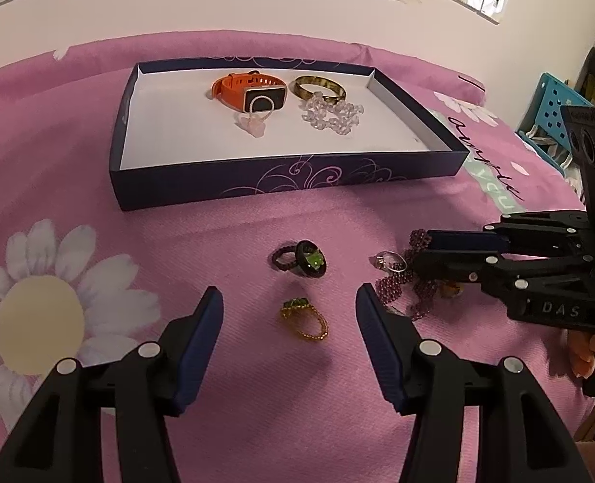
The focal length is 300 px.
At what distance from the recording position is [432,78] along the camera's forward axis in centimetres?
44.5

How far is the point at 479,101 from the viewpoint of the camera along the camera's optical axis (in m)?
0.515

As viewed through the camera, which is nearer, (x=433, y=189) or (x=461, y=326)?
(x=461, y=326)

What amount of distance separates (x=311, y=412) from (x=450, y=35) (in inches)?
23.85

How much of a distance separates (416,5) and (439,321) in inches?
18.87

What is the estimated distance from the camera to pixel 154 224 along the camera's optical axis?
0.526ft

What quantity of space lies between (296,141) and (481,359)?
0.699ft

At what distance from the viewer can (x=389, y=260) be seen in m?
0.181

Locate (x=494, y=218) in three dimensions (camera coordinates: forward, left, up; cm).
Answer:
(23.5, -18.5, 1.8)

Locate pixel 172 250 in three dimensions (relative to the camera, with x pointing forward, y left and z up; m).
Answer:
(0.153, 0.068, -0.006)

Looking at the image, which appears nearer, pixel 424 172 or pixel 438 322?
pixel 438 322

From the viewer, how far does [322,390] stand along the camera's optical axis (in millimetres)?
125

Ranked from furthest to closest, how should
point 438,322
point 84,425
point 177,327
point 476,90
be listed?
point 476,90 > point 438,322 > point 177,327 > point 84,425

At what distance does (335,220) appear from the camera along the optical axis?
0.193 metres

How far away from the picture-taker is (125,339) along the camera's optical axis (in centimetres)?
11.8

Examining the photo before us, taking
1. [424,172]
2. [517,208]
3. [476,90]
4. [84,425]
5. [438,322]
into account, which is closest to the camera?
[84,425]

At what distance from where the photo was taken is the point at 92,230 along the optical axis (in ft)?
0.480

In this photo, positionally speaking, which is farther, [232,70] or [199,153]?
[232,70]

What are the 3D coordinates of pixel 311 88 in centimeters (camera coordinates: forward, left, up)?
(31.5, -1.7, 17.7)

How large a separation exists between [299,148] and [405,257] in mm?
120

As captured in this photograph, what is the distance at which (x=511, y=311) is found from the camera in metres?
0.113

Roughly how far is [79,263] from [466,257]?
0.214 m

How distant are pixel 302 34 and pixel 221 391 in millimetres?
428
